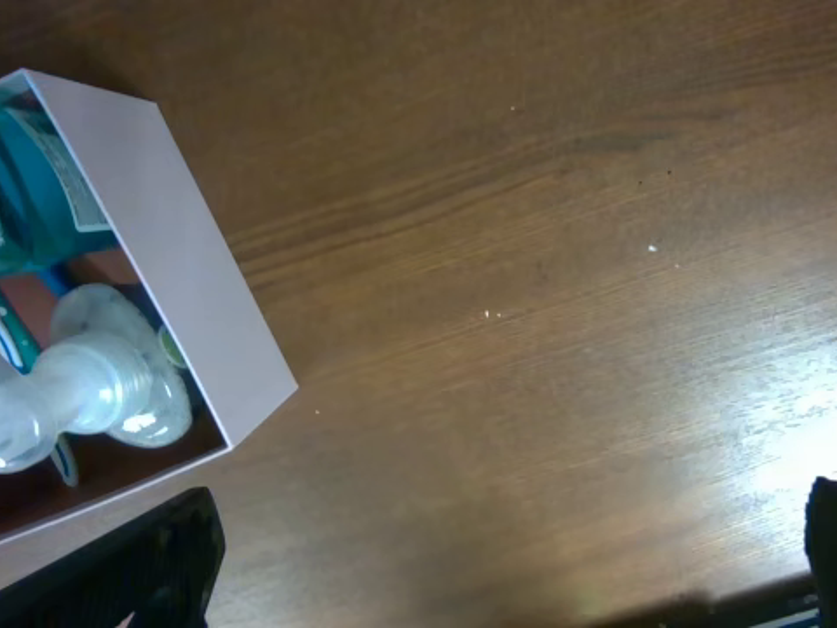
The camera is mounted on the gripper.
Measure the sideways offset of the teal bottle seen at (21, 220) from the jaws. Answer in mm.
192 millimetres to the left
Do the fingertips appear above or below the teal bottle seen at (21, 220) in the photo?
below
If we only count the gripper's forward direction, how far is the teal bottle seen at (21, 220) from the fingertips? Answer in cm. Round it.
approximately 15 centimetres
